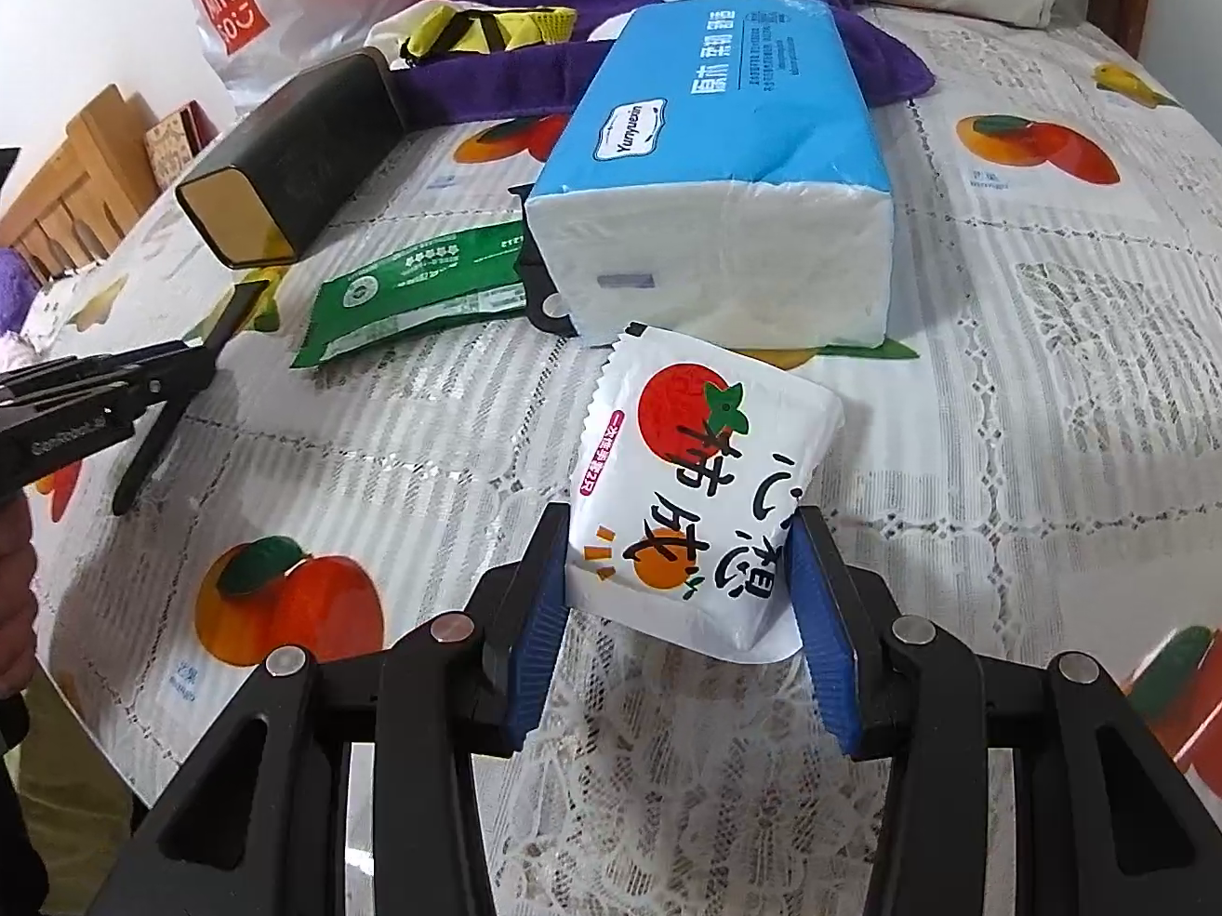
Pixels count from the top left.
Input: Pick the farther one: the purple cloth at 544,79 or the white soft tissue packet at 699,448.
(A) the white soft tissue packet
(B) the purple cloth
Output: (B)
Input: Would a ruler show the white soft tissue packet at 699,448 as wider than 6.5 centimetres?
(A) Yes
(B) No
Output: (B)
